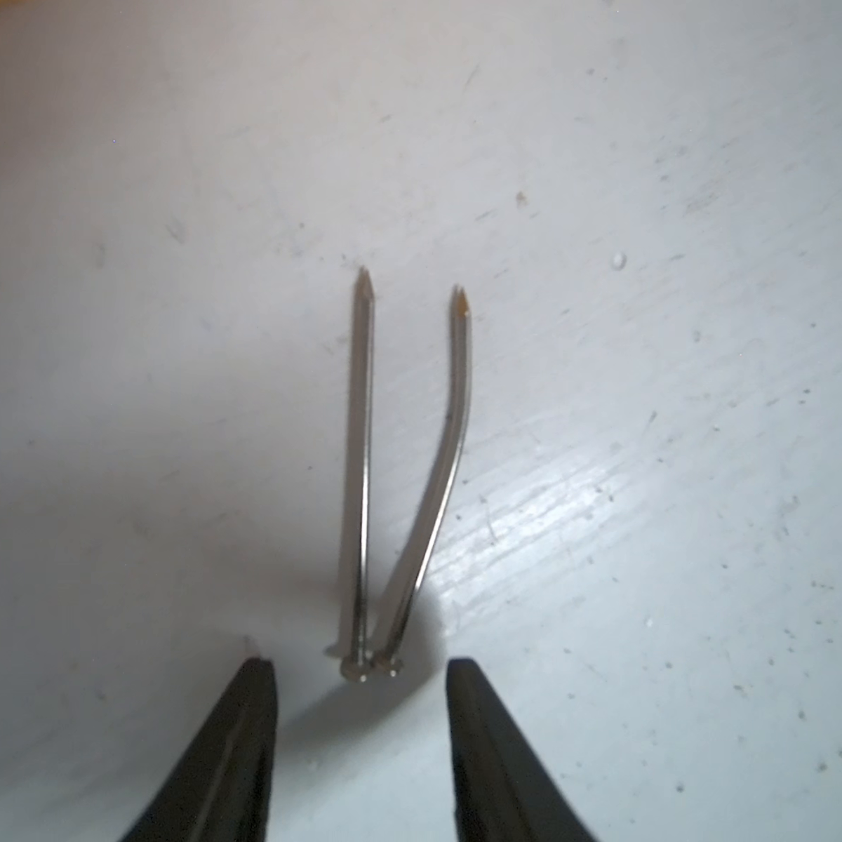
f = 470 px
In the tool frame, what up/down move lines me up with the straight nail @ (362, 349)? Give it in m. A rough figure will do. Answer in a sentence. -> In the tool frame, the vertical correction needed to align with the straight nail @ (362, 349) is 0.06 meters up.
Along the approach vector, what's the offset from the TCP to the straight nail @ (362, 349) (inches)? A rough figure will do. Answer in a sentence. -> The approach-axis offset between the TCP and the straight nail @ (362, 349) is 1 inch.
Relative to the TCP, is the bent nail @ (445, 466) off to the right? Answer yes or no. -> yes
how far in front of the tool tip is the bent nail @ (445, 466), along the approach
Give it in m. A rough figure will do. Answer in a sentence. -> In the pointing direction, the distance still to close between the jaws and the bent nail @ (445, 466) is 0.02 meters.
